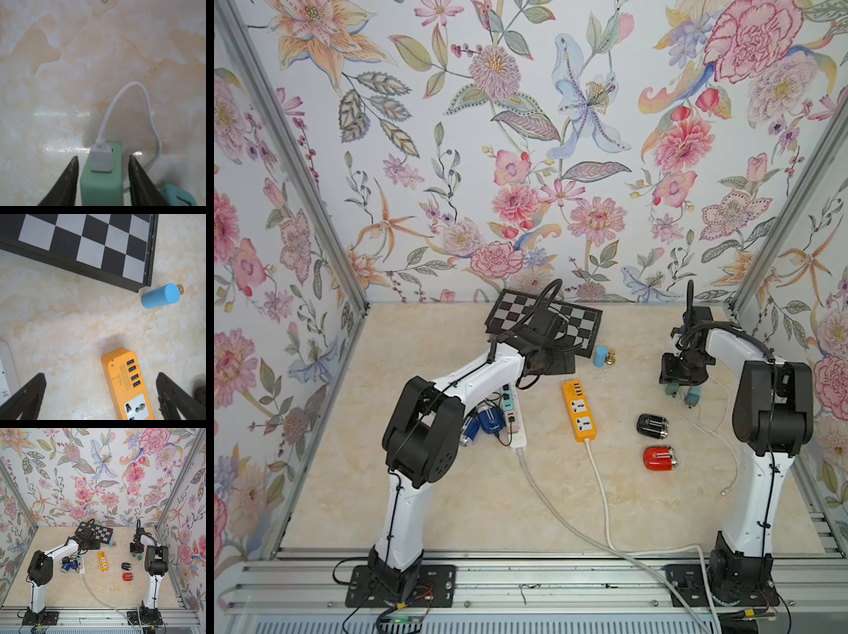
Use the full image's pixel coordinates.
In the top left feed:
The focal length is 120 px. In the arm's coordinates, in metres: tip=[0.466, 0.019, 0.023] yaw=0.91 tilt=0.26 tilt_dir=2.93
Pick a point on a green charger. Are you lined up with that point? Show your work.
Green charger: at (101, 185)
Going straight down, the gripper lands at: (104, 164)
Gap right in the image ≈ 0.001 m
Gap up in the image ≈ 0.011 m (measured parallel to the ground, though from here the point appears below the landing spot)
Image right, in the arm's axes = (cos(yaw), sin(yaw)) = (cos(0.91), sin(0.91)) = (0.614, 0.790)
Image up, in the arm's axes = (-sin(yaw), cos(yaw)) = (-0.790, 0.614)
Move = gap right × image right + gap up × image up = 0.001 × (0.614, 0.790) + 0.011 × (-0.790, 0.614) = (-0.008, 0.008) m
Target = tip + move = (0.466, 0.019) + (-0.008, 0.008) = (0.458, 0.027) m
Distance to move = √((-0.008)² + 0.008²) = 0.011 m
Lined up (within 0.02 m)? 0.011 < 0.02, so yes
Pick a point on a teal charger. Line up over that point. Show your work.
Teal charger: at (178, 196)
Going straight down, the gripper lands at: (104, 164)
Gap right in the image ≈ 0.057 m
Gap up in the image ≈ -0.016 m
Image right, in the arm's axes = (cos(yaw), sin(yaw)) = (cos(0.91), sin(0.91)) = (0.614, 0.790)
Image up, in the arm's axes = (-sin(yaw), cos(yaw)) = (-0.790, 0.614)
Move = gap right × image right + gap up × image up = 0.057 × (0.614, 0.790) + (-0.016) × (-0.790, 0.614) = (0.048, 0.035) m
Target = tip + move = (0.466, 0.019) + (0.048, 0.035) = (0.514, 0.054) m
Distance to move = √(0.048² + 0.035²) = 0.059 m
Lined up before moving (within 0.02 m)? 0.059 ≥ 0.02, so no
